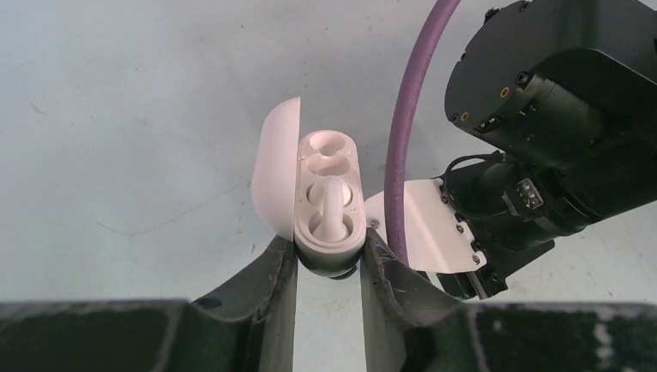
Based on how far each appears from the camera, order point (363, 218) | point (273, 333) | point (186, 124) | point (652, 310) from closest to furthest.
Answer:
point (652, 310) → point (273, 333) → point (363, 218) → point (186, 124)

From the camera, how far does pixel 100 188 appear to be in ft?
1.16

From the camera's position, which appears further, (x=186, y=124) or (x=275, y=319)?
(x=186, y=124)

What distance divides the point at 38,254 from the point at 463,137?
42.6cm

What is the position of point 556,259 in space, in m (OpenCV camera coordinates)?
(0.229, 0.074, 0.359)

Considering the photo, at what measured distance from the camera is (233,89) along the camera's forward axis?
400mm

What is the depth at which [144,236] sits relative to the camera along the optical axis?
0.34m

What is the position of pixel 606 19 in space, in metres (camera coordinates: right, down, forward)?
(0.096, -0.057, 0.123)

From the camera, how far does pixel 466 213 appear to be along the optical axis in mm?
224

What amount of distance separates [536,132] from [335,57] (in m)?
0.32

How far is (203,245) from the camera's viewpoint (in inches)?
13.37

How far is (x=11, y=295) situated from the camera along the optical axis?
0.31 metres

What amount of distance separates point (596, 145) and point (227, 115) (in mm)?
329

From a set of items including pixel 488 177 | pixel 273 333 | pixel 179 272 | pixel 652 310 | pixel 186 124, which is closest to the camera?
pixel 652 310

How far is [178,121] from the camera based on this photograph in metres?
0.38

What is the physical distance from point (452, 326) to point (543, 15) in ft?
0.45

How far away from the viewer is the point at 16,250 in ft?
1.07

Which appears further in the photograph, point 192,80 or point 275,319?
point 192,80

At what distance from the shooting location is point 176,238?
340 mm

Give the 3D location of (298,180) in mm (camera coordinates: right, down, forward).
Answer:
(-11, -2, 133)

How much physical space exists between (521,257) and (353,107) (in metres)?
0.24

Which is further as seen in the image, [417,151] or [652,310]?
[417,151]

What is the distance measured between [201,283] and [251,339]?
29.0 centimetres
